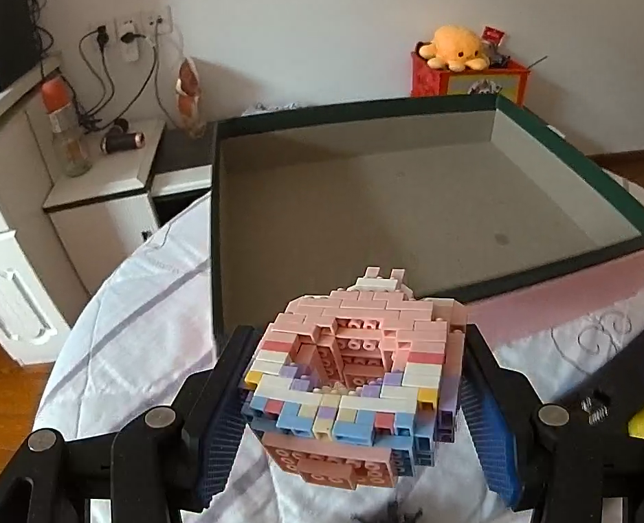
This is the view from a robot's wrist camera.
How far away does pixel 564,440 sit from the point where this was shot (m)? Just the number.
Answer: 0.067
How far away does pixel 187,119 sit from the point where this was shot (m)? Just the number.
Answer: 1.125
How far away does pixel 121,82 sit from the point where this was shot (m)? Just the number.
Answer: 1.076
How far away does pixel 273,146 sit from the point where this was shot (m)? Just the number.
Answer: 0.363
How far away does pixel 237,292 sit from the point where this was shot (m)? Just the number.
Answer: 0.263
